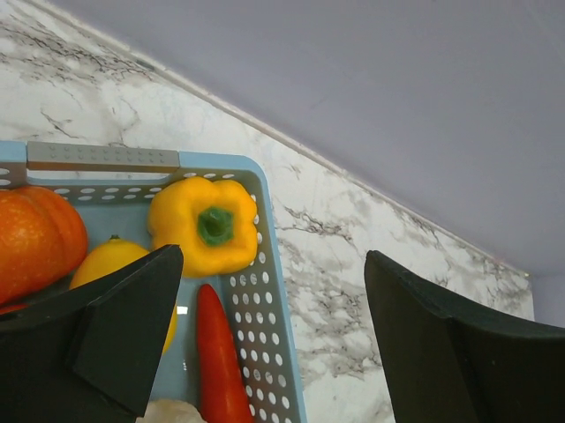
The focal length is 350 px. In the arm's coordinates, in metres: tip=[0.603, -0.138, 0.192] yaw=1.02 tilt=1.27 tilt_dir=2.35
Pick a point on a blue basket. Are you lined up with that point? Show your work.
Blue basket: at (112, 204)
Spot straight below the gripper: (152, 289)
Error right in the picture ≈ -0.040 m
Error up in the picture ≈ 0.061 m
Picture right, in the arm's axes = (cos(yaw), sin(yaw)) = (cos(1.02), sin(1.02)) = (0.523, 0.852)
Picture up, in the arm's axes = (-sin(yaw), cos(yaw)) = (-0.852, 0.523)
Move = error right · picture right + error up · picture up = -0.040 · (0.523, 0.852) + 0.061 · (-0.852, 0.523) = (-0.073, -0.002) m
Goal = tip + move = (0.603, -0.138) + (-0.073, -0.002) = (0.530, -0.140) m
Distance to move = √((-0.073)² + (-0.002)²) = 0.073 m
Lined up (within 0.02 m)? 0.073 ≥ 0.02, so no
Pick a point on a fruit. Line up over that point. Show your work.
Fruit: at (116, 253)
Spot straight below the gripper: (152, 289)
Error right in the picture ≈ -0.041 m
Error up in the picture ≈ 0.016 m
Picture right, in the arm's axes = (cos(yaw), sin(yaw)) = (cos(1.02), sin(1.02)) = (0.523, 0.852)
Picture up, in the arm's axes = (-sin(yaw), cos(yaw)) = (-0.852, 0.523)
Move = error right · picture right + error up · picture up = -0.041 · (0.523, 0.852) + 0.016 · (-0.852, 0.523) = (-0.035, -0.027) m
Goal = tip + move = (0.603, -0.138) + (-0.035, -0.027) = (0.568, -0.165) m
Distance to move = √((-0.035)² + (-0.027)²) = 0.044 m
Lined up to begin with (within 0.02 m)? 0.044 ≥ 0.02, so no
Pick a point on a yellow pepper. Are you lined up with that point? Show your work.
Yellow pepper: at (200, 215)
Spot straight below the gripper: (152, 289)
Error right in the picture ≈ 0.002 m
Error up in the picture ≈ 0.042 m
Picture right, in the arm's axes = (cos(yaw), sin(yaw)) = (cos(1.02), sin(1.02)) = (0.523, 0.852)
Picture up, in the arm's axes = (-sin(yaw), cos(yaw)) = (-0.852, 0.523)
Move = error right · picture right + error up · picture up = 0.002 · (0.523, 0.852) + 0.042 · (-0.852, 0.523) = (-0.035, 0.024) m
Goal = tip + move = (0.603, -0.138) + (-0.035, 0.024) = (0.568, -0.114) m
Distance to move = √((-0.035)² + 0.024²) = 0.042 m
Lined up (within 0.02 m)? 0.042 ≥ 0.02, so no
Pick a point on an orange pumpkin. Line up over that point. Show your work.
Orange pumpkin: at (44, 240)
Spot straight below the gripper: (152, 289)
Error right in the picture ≈ -0.079 m
Error up in the picture ≈ 0.015 m
Picture right, in the arm's axes = (cos(yaw), sin(yaw)) = (cos(1.02), sin(1.02)) = (0.523, 0.852)
Picture up, in the arm's axes = (-sin(yaw), cos(yaw)) = (-0.852, 0.523)
Move = error right · picture right + error up · picture up = -0.079 · (0.523, 0.852) + 0.015 · (-0.852, 0.523) = (-0.054, -0.059) m
Goal = tip + move = (0.603, -0.138) + (-0.054, -0.059) = (0.549, -0.197) m
Distance to move = √((-0.054)² + (-0.059)²) = 0.080 m
Lined up to begin with (within 0.02 m)? 0.080 ≥ 0.02, so no
